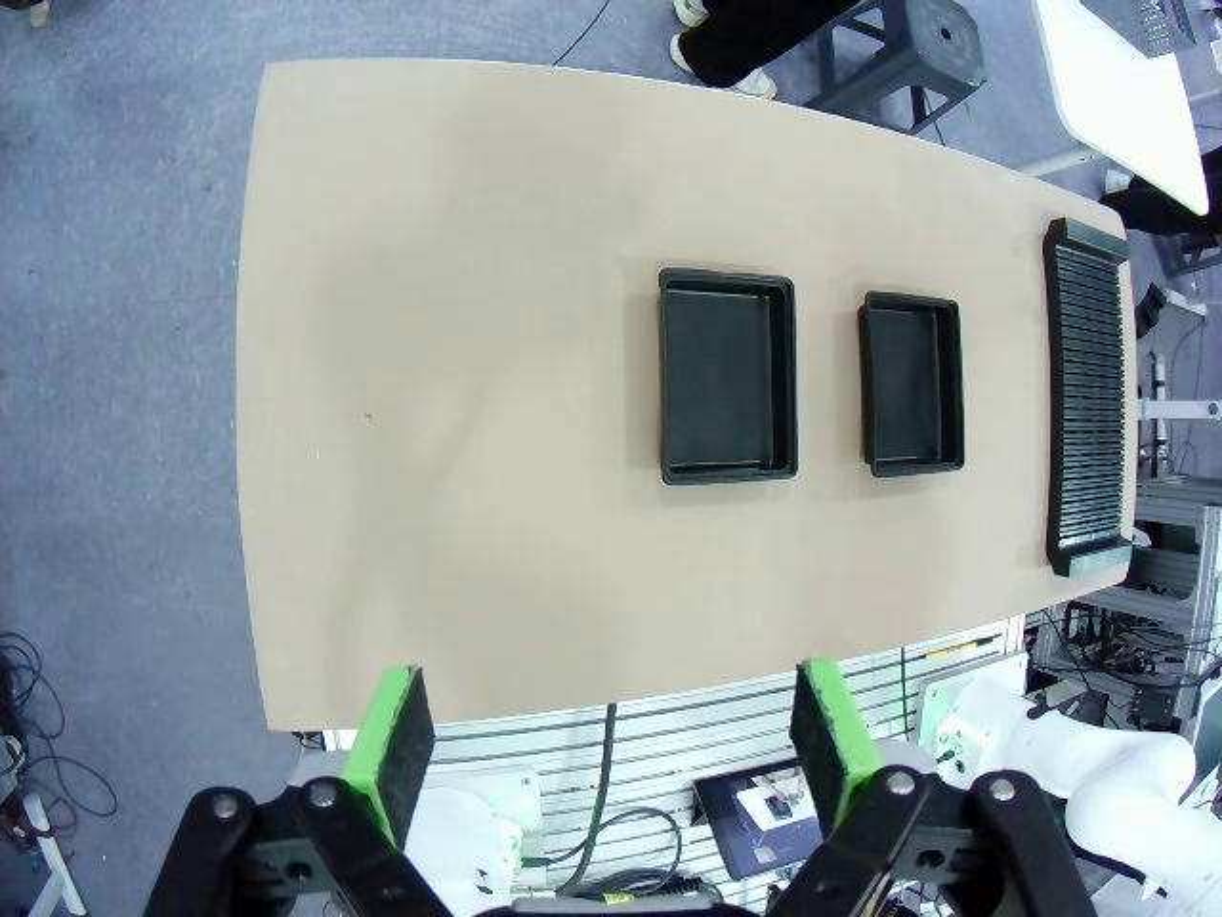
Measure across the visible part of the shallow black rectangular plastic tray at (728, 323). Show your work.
Actual size ≈ 12.9 cm
Edges: (662, 377), (796, 375)
Size in the image = √((796 - 662)² + (377 - 375)²) = 134 px
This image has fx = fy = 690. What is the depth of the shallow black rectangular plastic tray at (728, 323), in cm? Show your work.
Distance from the camera = focal length × actual size / size in the image = 690 × 12.9 / 134 = 66.4 cm
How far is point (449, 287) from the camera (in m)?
0.554
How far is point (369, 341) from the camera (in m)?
0.538
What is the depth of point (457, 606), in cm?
57.7
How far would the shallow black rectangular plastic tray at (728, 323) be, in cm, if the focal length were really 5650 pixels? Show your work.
Distance from the camera = focal length × actual size / size in the image = 5650 × 12.9 / 134 = 543.9 cm
